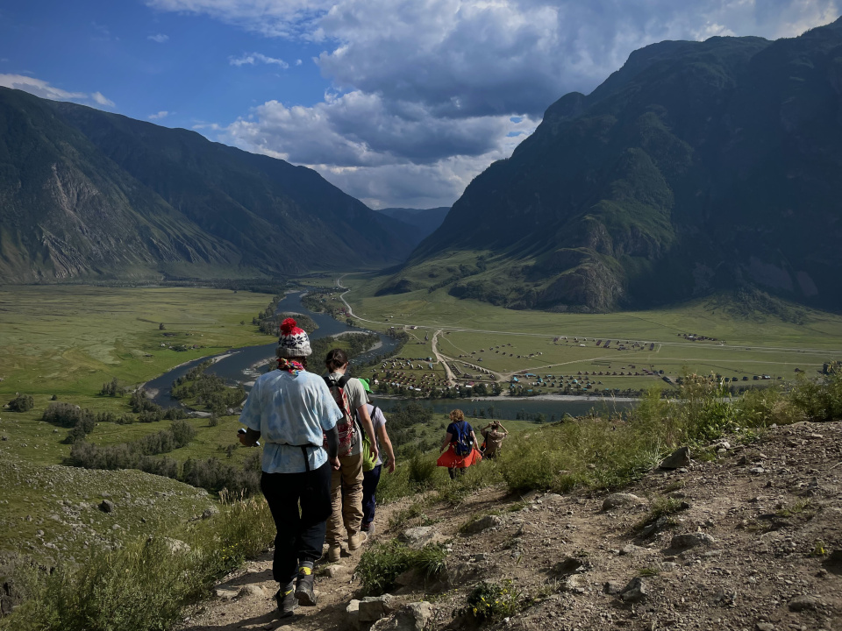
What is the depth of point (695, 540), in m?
4.332
